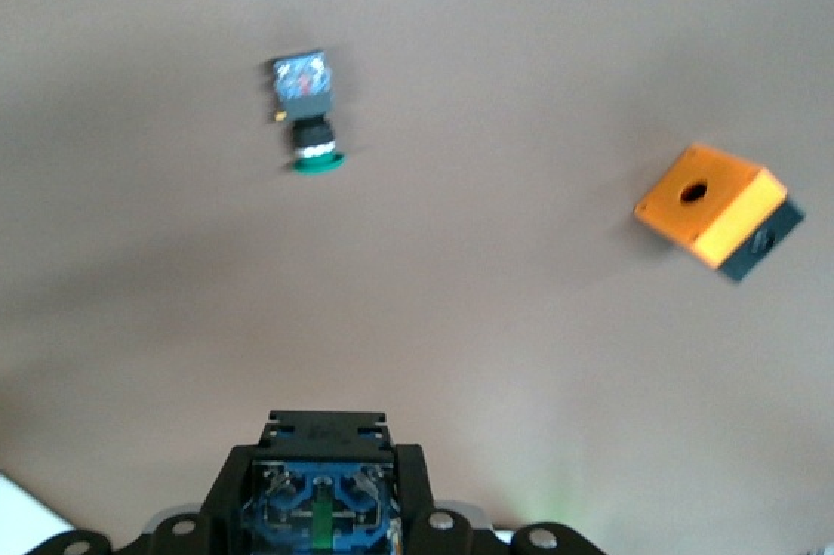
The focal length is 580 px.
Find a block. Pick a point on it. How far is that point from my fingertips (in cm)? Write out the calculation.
Where the fingertips would meet: pixel (325, 474), depth ≈ 16.4 cm
Block: pixel (717, 203), depth ≈ 42.2 cm
Forward = object depth - fingertip depth = 42.2 - 16.4 = 25.8 cm
Right of the fingertips ≈ 27.4 cm
Down from the fingertips ≈ -10.6 cm
Total distance = sqrt(forward^2 + right^2 + down^2) = sqrt(25.8^2 + 27.4^2 + (-10.6)^2) = 39.1 cm
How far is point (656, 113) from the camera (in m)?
0.45
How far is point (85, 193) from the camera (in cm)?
39.9
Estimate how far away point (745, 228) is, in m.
0.42
